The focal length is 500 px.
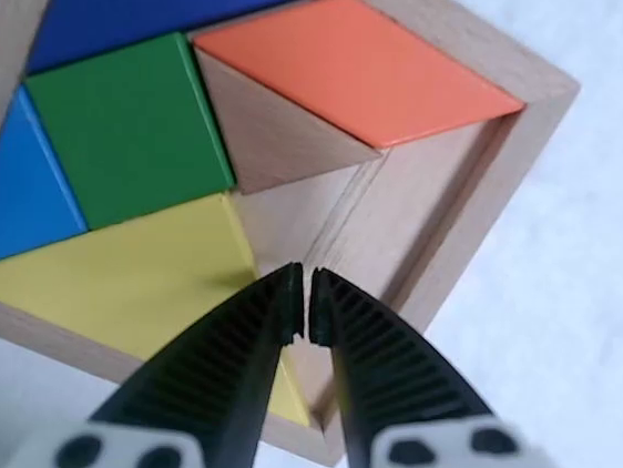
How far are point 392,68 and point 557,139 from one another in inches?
1.95

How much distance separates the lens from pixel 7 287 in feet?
0.417

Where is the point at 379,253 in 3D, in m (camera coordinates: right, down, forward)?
(0.018, 0.005, 0.132)

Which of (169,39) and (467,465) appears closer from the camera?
(467,465)

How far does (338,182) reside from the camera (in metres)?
0.128

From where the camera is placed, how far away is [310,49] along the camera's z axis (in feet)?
0.366

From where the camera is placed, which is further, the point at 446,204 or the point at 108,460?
the point at 446,204

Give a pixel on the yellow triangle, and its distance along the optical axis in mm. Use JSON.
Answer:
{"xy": [131, 280], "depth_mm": 128}

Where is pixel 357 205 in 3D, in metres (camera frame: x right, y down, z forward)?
(0.012, -0.007, 0.129)

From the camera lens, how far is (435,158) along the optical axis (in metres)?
0.126

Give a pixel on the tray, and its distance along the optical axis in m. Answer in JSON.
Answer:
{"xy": [479, 207], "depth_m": 0.125}

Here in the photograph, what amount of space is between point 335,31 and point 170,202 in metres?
0.055

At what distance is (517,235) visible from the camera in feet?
0.442

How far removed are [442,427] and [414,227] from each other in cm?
6.2

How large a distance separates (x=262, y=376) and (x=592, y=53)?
112mm

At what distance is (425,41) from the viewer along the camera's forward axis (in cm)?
11.2

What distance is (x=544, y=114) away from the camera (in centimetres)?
11.8

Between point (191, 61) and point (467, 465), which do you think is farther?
point (191, 61)

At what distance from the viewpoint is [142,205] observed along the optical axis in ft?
0.395
